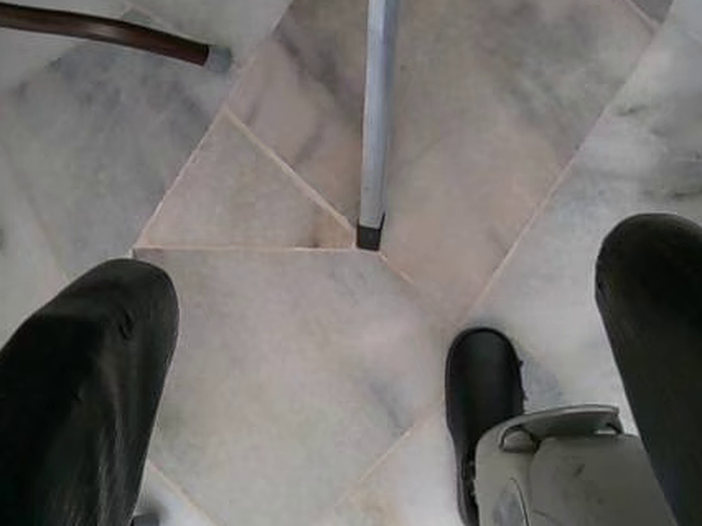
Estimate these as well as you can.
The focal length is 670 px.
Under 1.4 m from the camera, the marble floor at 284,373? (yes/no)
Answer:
yes
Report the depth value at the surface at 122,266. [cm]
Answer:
The camera is 9.6 cm from the surface at 122,266.
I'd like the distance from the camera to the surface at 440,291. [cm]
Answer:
Maybe 64.2 cm.
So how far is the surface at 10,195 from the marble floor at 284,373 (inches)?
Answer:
13.4 in or so.
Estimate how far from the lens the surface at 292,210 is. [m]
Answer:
The surface at 292,210 sits about 0.656 m away.
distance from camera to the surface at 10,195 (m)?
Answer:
I'd estimate 0.685 m.
